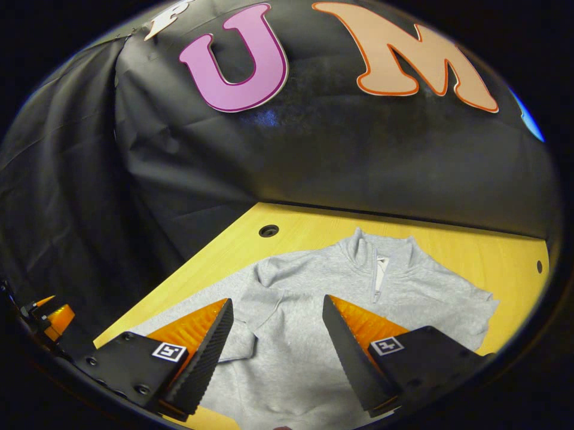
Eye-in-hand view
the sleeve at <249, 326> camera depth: 0.236 meters
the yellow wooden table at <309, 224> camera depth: 0.496 meters
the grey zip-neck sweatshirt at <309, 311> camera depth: 0.263 meters
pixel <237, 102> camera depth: 0.358 meters
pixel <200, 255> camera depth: 0.445 meters
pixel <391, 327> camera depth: 0.082 meters
